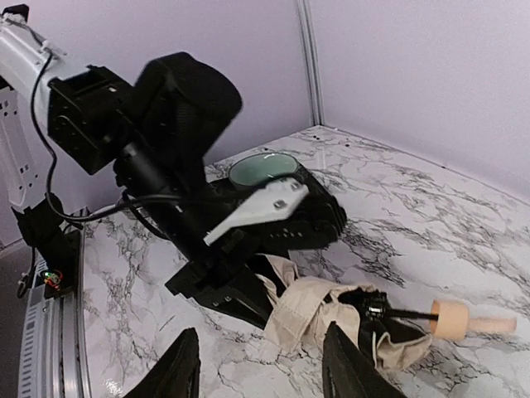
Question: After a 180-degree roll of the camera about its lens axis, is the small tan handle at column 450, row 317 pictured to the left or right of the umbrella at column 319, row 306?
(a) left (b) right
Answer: a

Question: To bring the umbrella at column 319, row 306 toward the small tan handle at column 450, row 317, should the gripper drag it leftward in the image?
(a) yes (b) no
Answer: b

